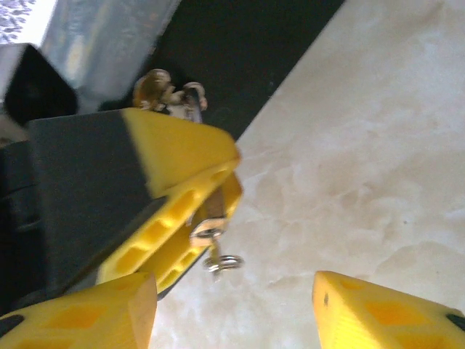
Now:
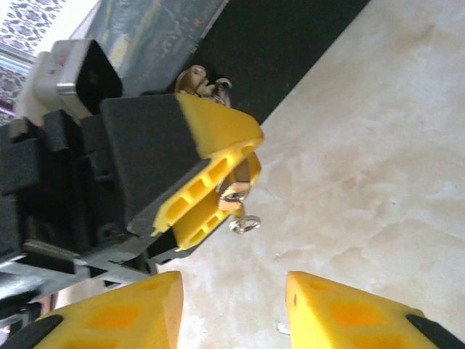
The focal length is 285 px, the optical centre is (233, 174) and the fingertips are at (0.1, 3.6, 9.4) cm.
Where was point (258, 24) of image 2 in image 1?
[228, 12]
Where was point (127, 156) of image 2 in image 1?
[56, 199]
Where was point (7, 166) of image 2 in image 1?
out of view
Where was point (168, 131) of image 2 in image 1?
[110, 161]
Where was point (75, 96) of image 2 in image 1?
[7, 116]
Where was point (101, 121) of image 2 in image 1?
[27, 149]
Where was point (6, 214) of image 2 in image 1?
out of view
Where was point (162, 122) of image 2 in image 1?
[102, 150]
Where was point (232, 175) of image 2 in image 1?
[203, 209]
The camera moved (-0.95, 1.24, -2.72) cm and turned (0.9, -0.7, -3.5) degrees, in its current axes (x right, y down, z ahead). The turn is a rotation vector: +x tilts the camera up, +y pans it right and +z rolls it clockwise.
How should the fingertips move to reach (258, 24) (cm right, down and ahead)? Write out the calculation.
Match in image 1: (228, 12)
Lens distortion: small
Corrected for the turn = (228, 12) rotated by (-0.9, 0.7, 3.5) degrees = (241, 18)
Parallax in x = 241 - 258 = -17 px
Pixels from centre = 241 - 233 = 8 px
Depth = (focal length * move right - pixels from centre * move ahead) / parallax = (285 * (-0.95) - 8 * (-2.72)) / (-17) = (-270.75 - (-21.76)) / (-17) = -248.99 / (-17) = 14.6 cm
Right of the camera = (x - centre x) * depth / focal length = (258 - 233) * 14.6 / 285 = 1.3 cm
Down from the camera = (y - centre y) * depth / focal length = (24 - 174) * 14.6 / 285 = -7.7 cm
From the fingertips = (right, down, depth) - fingertips = (1.3, -7.7, 14.6) - (0.1, 3.6, 9.4) = (1.2, -11.3, 5.2) cm
Between the fingers? no
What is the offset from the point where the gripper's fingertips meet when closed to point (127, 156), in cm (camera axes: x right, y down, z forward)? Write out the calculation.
Match in image 1: (56, 199)
Lens distortion: small
Corrected for the turn = (56, 199) rotated by (-0.9, 0.7, 3.5) degrees = (59, 193)
Parallax in x = 59 - 127 = -68 px
Pixels from centre = 59 - 233 = -174 px
Depth = (focal length * move right - pixels from centre * move ahead) / parallax = (285 * (-0.95) - (-174) * (-2.72)) / (-68) = (-270.75 - 473.28) / (-68) = -744.03 / (-68) = 10.9 cm
Right of the camera = (x - centre x) * depth / focal length = (127 - 233) * 10.9 / 285 = -4.1 cm
Down from the camera = (y - centre y) * depth / focal length = (156 - 174) * 10.9 / 285 = -0.7 cm
From the fingertips = (right, down, depth) - fingertips = (-4.1, -0.7, 10.9) - (0.1, 3.6, 9.4) = (-4.2, -4.3, 1.5) cm
Between the fingers? no
